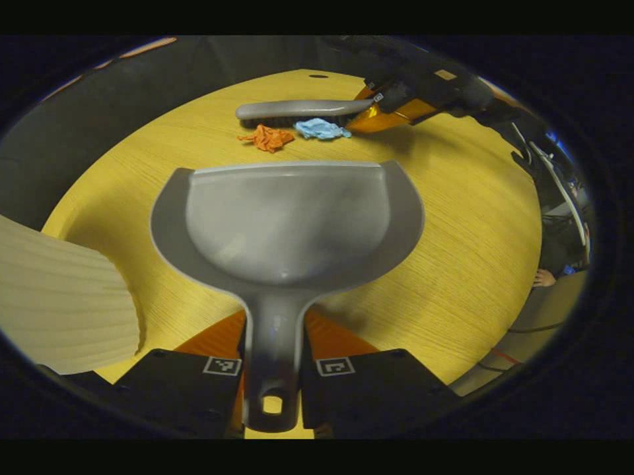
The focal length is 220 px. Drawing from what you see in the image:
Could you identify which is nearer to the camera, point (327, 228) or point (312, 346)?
point (312, 346)

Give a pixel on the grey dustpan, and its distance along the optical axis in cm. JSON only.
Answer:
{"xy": [288, 220], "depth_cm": 18.0}

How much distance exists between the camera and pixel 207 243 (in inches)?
6.34

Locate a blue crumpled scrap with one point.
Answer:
(321, 129)

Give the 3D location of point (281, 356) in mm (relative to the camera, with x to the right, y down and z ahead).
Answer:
(-16, 70, 93)

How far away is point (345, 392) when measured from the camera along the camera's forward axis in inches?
2.13

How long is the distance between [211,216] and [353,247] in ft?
0.426

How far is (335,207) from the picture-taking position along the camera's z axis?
7.33 inches

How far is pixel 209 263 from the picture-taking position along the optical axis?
15.4 centimetres

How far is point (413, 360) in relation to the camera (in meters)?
0.070

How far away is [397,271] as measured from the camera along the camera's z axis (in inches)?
6.85

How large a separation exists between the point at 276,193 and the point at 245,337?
5.44 inches

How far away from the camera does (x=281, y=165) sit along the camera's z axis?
0.187m

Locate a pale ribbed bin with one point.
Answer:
[47, 297]

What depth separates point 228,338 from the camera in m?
0.088

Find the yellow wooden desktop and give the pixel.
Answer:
[449,263]

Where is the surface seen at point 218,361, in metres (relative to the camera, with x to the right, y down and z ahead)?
(-0.037, 0.058, 0.065)

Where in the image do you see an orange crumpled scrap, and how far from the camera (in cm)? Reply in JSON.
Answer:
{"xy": [267, 138], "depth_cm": 22.8}

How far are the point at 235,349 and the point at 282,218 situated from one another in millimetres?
128

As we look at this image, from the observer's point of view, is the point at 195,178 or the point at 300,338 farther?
the point at 195,178
